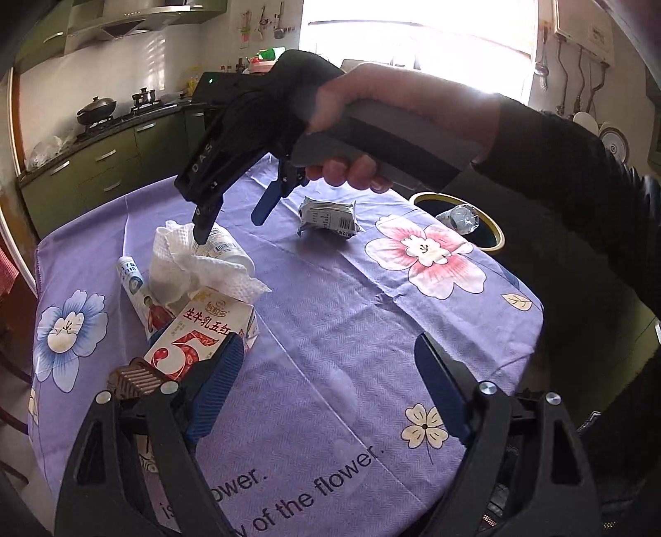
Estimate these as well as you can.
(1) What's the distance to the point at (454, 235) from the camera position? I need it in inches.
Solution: 13.8
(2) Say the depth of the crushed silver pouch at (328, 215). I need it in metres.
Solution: 0.292
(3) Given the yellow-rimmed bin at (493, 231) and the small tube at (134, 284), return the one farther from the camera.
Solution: yellow-rimmed bin
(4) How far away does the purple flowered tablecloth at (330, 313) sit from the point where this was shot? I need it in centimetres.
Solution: 22.9
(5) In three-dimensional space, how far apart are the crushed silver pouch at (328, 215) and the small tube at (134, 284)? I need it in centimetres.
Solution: 22.4
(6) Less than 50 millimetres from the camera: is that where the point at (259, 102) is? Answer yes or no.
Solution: No.
